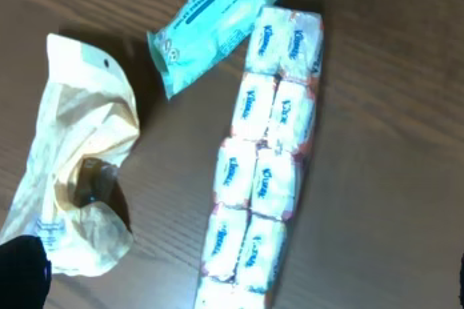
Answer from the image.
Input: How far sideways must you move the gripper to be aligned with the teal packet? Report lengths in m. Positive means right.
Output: -0.036
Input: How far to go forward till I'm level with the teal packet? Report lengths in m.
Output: 0.295
